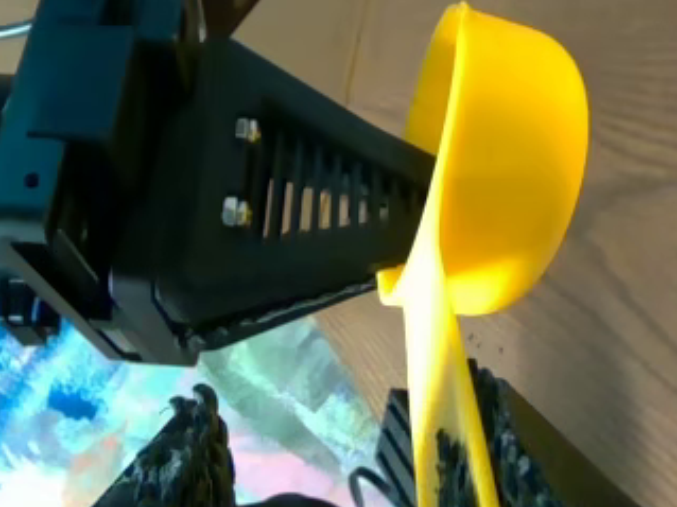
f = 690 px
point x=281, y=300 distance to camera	157 millimeters
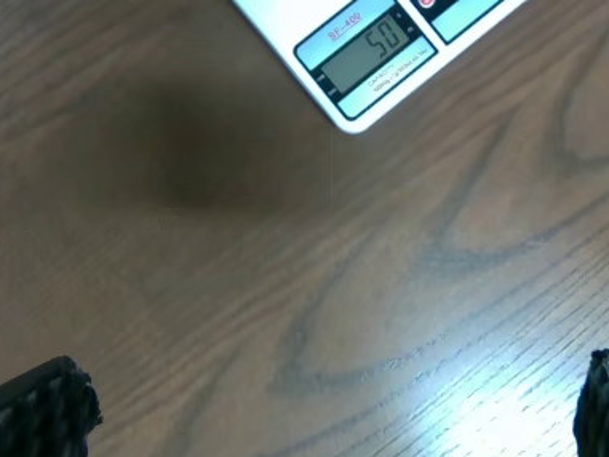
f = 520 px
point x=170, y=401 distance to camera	317 millimeters
